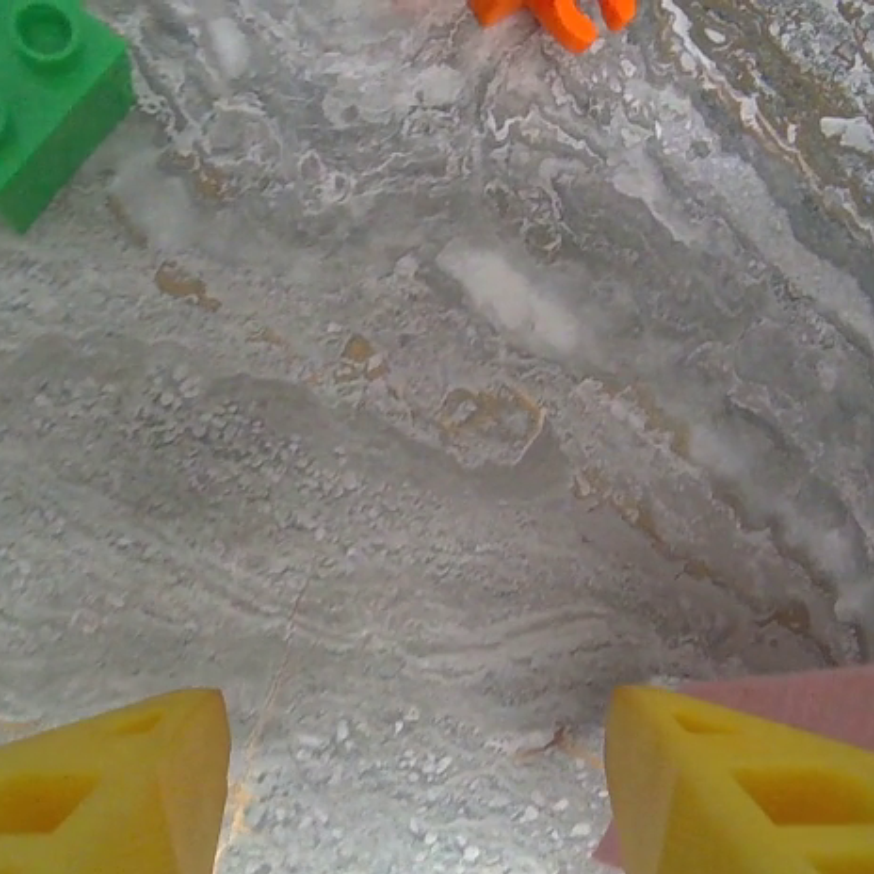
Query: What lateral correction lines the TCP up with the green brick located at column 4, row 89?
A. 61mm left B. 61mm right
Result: A. 61mm left
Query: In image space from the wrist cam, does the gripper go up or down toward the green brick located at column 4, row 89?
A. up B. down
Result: A. up
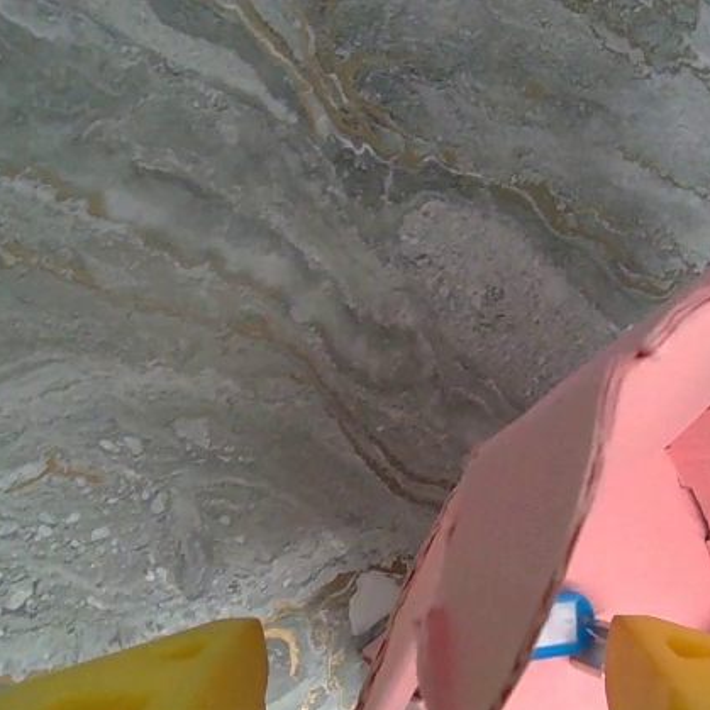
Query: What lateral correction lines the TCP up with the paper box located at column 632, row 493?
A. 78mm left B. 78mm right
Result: B. 78mm right
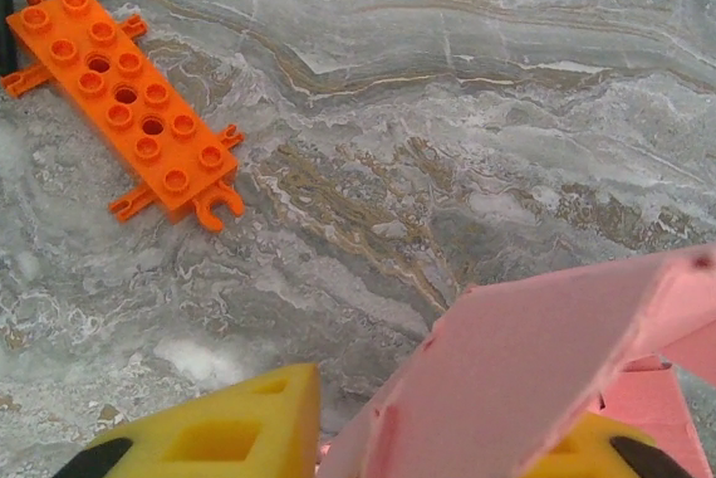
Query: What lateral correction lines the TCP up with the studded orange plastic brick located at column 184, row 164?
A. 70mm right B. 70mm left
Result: B. 70mm left
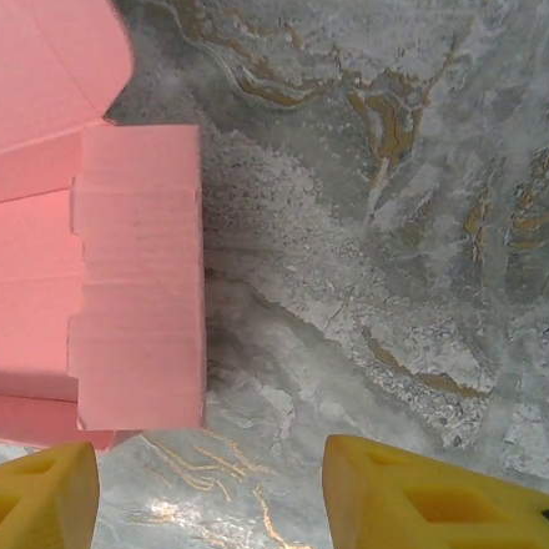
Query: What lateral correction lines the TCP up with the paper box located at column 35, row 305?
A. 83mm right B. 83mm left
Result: B. 83mm left
